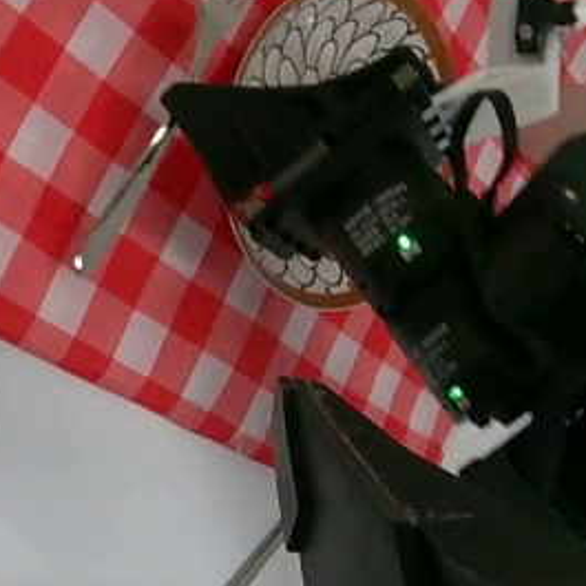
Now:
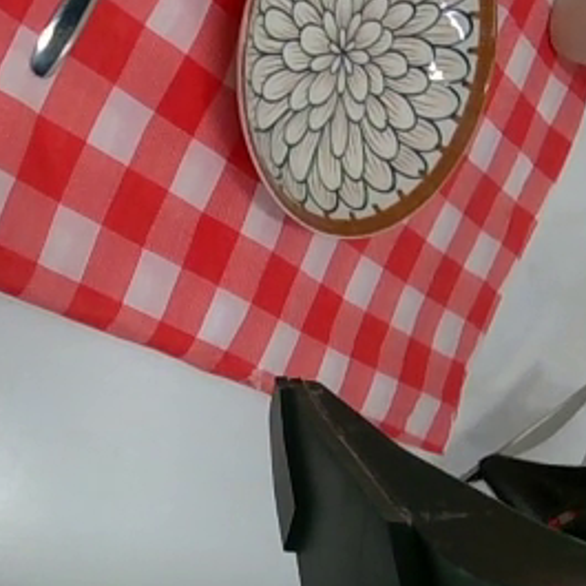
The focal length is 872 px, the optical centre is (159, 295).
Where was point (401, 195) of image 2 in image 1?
hidden
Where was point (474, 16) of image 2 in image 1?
hidden
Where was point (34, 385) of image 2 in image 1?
[28, 431]
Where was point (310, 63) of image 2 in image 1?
hidden
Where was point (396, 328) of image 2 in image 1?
[374, 404]
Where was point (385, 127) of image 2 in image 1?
hidden
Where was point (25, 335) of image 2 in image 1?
[22, 382]
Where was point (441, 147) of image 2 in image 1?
hidden
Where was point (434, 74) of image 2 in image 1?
hidden
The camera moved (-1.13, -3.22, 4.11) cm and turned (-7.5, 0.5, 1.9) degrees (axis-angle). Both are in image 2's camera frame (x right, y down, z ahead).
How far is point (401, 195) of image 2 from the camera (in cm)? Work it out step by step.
In image 1: hidden, so can't triangulate
Depth ≈ 53.6 cm
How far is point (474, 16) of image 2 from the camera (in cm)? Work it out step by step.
In image 1: hidden, so can't triangulate
Depth ≈ 52.9 cm
